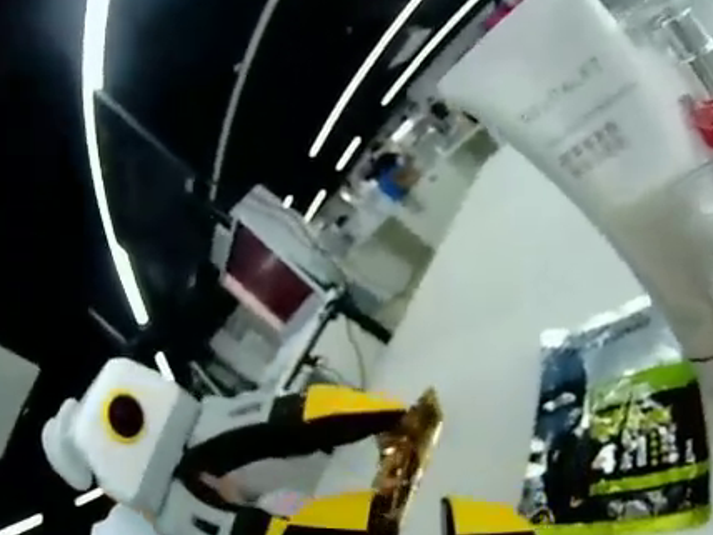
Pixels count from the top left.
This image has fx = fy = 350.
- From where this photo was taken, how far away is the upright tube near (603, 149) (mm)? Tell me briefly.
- The upright tube near (603, 149) appears at a camera distance of 81 mm.
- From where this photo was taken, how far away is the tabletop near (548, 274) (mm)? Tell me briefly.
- The tabletop near (548, 274) appears at a camera distance of 320 mm.
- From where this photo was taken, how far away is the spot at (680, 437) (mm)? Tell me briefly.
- The spot at (680, 437) appears at a camera distance of 98 mm.
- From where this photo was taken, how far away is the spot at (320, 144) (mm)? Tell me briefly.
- The spot at (320, 144) appears at a camera distance of 4804 mm.
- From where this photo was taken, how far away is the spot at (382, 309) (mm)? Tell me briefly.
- The spot at (382, 309) appears at a camera distance of 3845 mm.
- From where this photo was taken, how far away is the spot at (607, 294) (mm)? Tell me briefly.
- The spot at (607, 294) appears at a camera distance of 222 mm.
